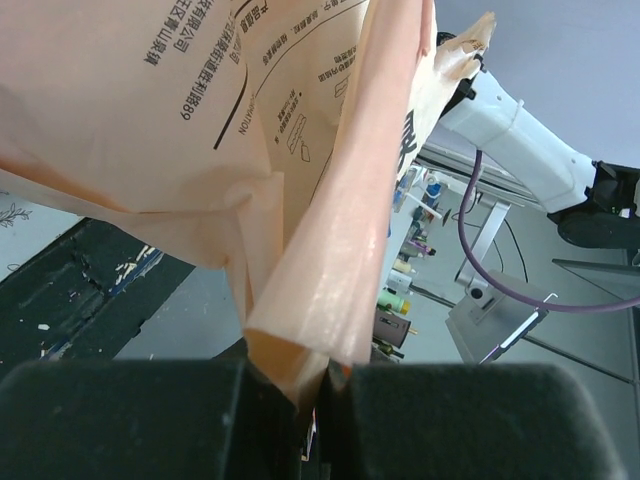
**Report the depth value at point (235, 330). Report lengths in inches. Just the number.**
20.6

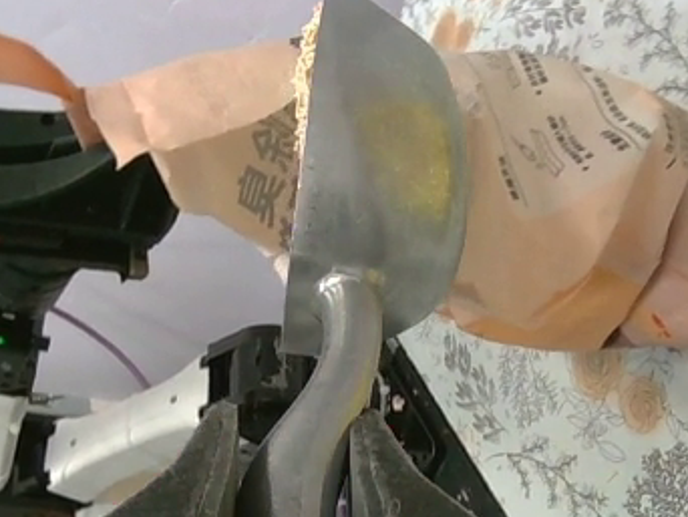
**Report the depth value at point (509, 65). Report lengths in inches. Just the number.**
13.5

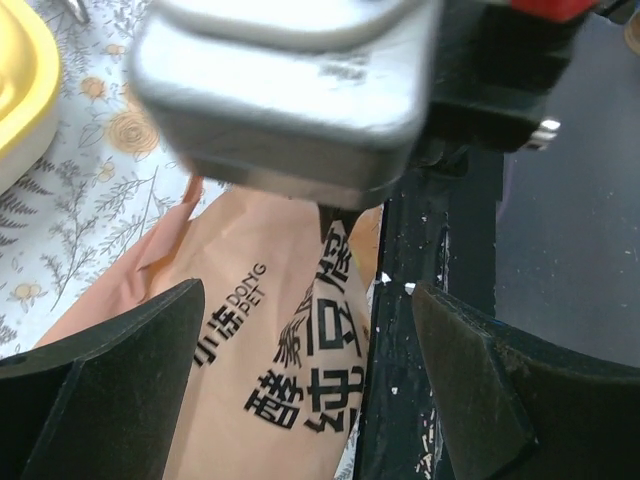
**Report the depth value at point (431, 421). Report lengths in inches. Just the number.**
13.0

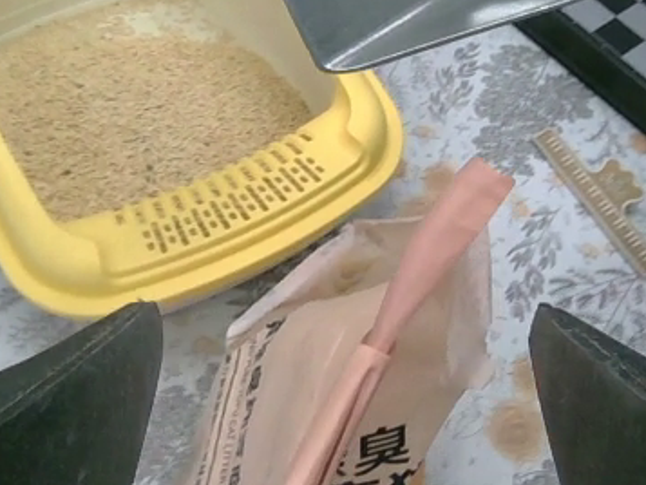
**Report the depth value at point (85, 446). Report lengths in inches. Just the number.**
4.4

